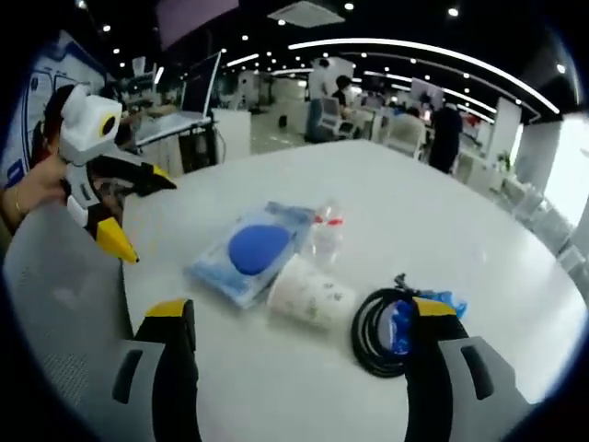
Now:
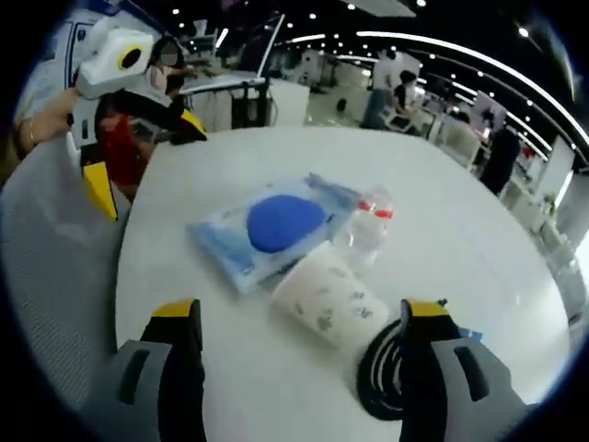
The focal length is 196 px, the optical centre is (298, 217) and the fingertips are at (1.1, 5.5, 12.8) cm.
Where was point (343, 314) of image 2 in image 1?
[323, 301]
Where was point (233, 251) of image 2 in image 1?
[227, 279]
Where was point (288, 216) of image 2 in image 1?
[261, 242]
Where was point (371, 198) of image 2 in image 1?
[324, 211]
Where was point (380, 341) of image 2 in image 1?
[361, 314]
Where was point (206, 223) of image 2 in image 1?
[198, 262]
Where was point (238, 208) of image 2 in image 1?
[220, 244]
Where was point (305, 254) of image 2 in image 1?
[281, 268]
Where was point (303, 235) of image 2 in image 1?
[276, 254]
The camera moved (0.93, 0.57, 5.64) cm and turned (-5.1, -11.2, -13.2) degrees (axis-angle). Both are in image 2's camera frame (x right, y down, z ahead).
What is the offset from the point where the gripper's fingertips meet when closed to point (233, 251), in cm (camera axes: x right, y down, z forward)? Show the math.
In image 1: (227, 279)
Lens distortion: too large to triangulate
Depth by eye ≈ 17.9 cm
Right of the camera ≈ -6.3 cm
Down from the camera ≈ 3.3 cm
Offset = (right, down, depth) - fingertips = (-6.3, 3.3, 17.9) - (1.1, 5.5, 12.8) = (-7.4, -2.2, 5.1) cm
Between the fingers? no
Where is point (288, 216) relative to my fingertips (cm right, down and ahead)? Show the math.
In image 1: (261, 242)
Lens distortion: small
With the camera's turn undone = (261, 242) rotated by (5.1, 11.2, 13.2) degrees = (297, 220)
Shift in x = 297 - 288 = 9 px, too small to triangulate
Depth by eye ≈ 24.3 cm
Right of the camera = (x - centre x) * depth / focal length = (288 - 298) * 24.3 / 196 = -1.2 cm
Down from the camera = (y - centre y) * depth / focal length = (216 - 217) * 24.3 / 196 = -0.1 cm
Offset = (right, down, depth) - fingertips = (-1.2, -0.1, 24.3) - (1.1, 5.5, 12.8) = (-2.3, -5.6, 11.5) cm
Between the fingers? no
